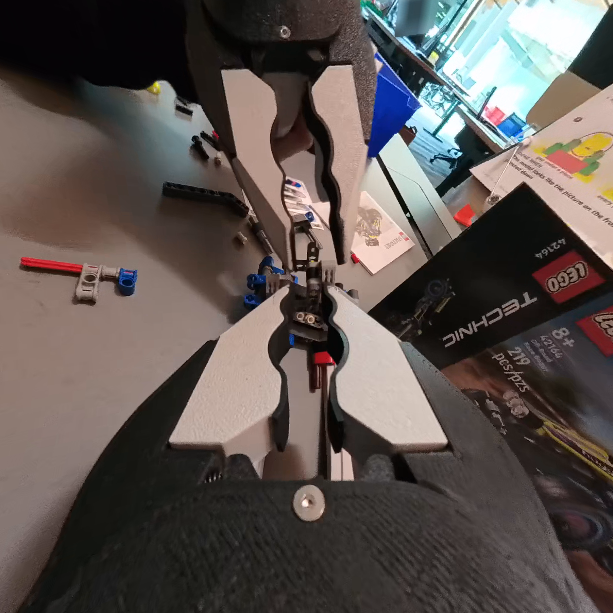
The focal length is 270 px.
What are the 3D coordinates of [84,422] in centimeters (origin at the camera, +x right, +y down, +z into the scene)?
(-9.5, 5.0, 11.7)

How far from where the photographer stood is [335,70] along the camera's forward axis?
0.147 m

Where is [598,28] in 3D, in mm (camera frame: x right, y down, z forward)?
(1322, -1253, 1259)

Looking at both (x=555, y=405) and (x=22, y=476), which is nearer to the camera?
(x=22, y=476)

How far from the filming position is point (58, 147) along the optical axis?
189 millimetres

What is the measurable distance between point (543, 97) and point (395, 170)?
5.494ft

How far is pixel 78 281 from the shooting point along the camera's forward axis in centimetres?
14.6

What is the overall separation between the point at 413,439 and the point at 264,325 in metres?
0.060

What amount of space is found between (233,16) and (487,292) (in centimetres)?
19.6

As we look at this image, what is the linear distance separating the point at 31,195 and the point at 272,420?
0.199 metres

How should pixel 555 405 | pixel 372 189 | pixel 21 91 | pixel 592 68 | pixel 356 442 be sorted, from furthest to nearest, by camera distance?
pixel 592 68
pixel 372 189
pixel 21 91
pixel 555 405
pixel 356 442

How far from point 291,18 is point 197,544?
0.667ft

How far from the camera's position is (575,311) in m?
0.136

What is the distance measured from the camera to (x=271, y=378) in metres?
0.079

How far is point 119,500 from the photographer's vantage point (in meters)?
0.053

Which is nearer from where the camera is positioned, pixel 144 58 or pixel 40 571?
pixel 40 571

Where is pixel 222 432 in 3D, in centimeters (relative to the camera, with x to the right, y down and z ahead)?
(-2.0, 3.0, 6.5)

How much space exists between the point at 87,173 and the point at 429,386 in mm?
242

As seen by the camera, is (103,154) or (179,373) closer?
(179,373)

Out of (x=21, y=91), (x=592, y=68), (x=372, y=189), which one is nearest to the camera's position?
(x=21, y=91)

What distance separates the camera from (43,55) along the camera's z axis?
201 millimetres

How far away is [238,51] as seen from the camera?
139mm

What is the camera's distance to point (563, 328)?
140 millimetres
